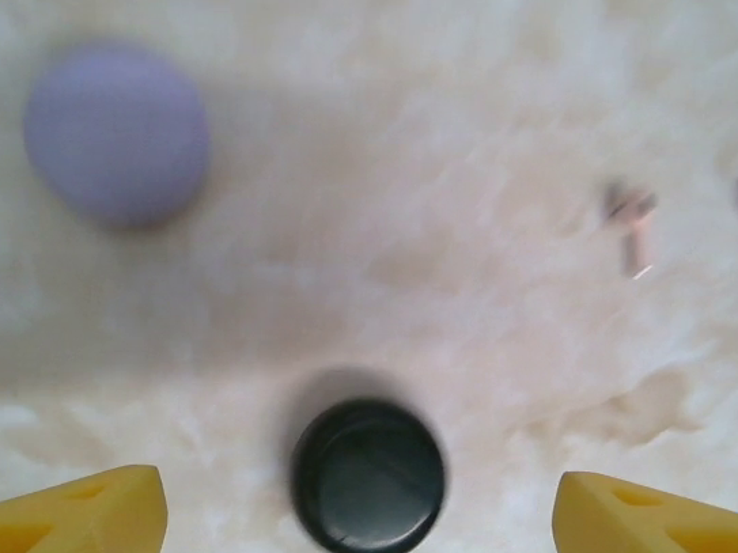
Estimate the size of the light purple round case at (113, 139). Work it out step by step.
Actual size ≈ 4.9 cm
Edge pixels: (59, 194), (181, 72)
Apparent size = √((181 - 59)² + (194 - 72)²) = 173 px
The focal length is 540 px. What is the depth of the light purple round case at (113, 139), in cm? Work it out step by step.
Distance from the camera = focal length × actual size / apparent size = 540 × 4.9 / 173 = 15.3 cm
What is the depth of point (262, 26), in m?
0.178
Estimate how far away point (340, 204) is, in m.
0.180
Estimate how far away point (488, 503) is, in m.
0.186
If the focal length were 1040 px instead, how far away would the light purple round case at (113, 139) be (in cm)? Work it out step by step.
Distance from the camera = focal length × actual size / apparent size = 1040 × 4.9 / 173 = 29.5 cm
